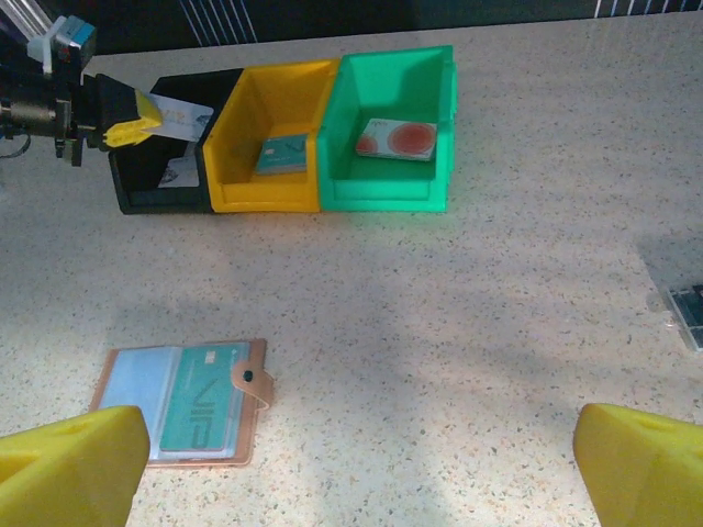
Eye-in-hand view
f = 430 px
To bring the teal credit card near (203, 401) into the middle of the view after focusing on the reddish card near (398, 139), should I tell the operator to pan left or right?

left

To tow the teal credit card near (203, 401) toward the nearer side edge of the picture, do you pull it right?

no

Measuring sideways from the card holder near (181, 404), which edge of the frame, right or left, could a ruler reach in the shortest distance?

left

